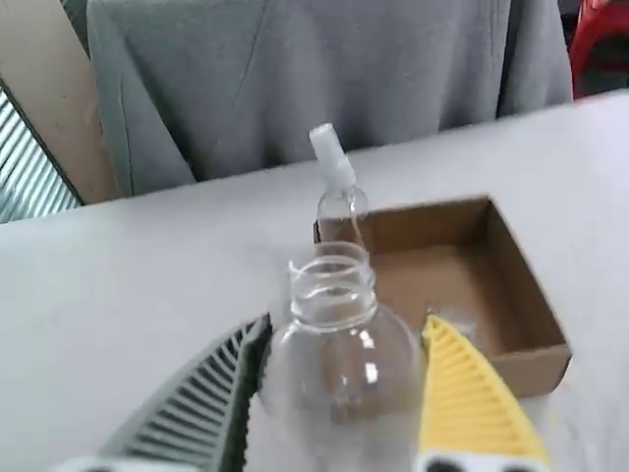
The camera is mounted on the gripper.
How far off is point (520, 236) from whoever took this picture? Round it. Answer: About 40cm.
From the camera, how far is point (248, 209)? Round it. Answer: Looks like 48cm.
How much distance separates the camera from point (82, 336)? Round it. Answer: Roughly 38cm from the viewpoint.
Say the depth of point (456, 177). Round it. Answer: The camera is 47cm from point (456, 177).
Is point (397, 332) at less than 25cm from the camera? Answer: Yes
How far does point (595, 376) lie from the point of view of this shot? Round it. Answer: Around 31cm.
